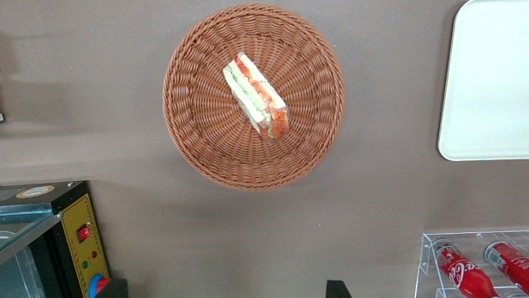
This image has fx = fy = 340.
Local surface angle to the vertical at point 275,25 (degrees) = 33°
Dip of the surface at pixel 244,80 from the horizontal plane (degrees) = 52°
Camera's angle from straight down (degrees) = 13°
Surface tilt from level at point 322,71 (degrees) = 54°
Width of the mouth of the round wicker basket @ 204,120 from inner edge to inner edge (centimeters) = 27.5 cm
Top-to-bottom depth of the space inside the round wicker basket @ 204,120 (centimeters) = 4.8 cm
